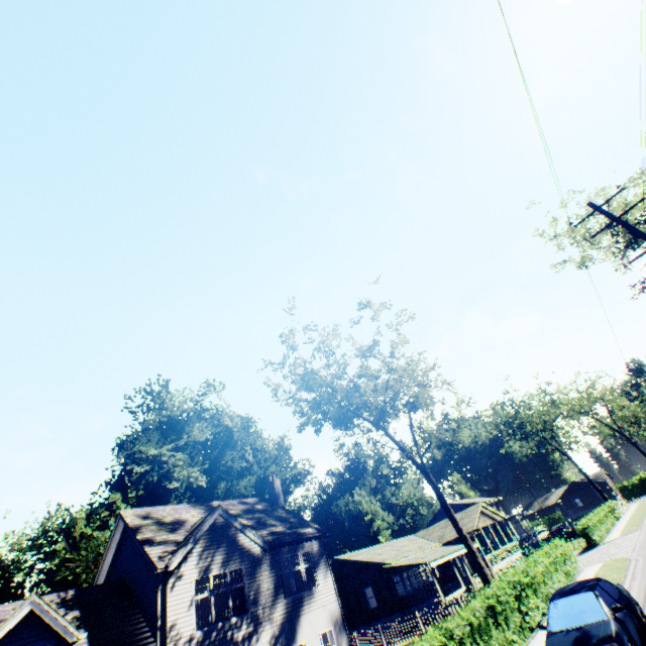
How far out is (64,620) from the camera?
11586 mm

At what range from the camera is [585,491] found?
75.2m

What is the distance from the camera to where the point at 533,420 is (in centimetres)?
5572

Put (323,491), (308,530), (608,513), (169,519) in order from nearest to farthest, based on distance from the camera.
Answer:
(169,519)
(308,530)
(608,513)
(323,491)

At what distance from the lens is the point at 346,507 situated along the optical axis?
6438 centimetres

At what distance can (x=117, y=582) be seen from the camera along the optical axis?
17.1 meters

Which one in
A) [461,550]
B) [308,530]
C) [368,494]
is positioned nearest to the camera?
[308,530]

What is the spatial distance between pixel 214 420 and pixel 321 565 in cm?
4284

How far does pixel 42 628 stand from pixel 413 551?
102ft

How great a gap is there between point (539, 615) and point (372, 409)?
46.2 ft

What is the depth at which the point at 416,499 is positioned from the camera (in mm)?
66625

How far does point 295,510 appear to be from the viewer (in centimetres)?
5925

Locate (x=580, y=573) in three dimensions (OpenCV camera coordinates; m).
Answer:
(15.71, 15.28, 19.67)

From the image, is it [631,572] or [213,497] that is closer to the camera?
[631,572]

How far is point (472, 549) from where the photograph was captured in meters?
21.2

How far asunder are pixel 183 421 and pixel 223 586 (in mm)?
33657

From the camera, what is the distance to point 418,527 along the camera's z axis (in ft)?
221

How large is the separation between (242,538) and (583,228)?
27.5 meters

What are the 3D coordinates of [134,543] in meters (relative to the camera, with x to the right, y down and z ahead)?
(-10.44, 12.23, 17.91)

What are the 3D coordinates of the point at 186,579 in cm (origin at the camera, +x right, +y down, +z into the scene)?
(-639, 1200, 1509)

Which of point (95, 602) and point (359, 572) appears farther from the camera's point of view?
point (359, 572)

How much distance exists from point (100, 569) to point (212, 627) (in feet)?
30.7

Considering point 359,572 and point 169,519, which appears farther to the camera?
point 359,572
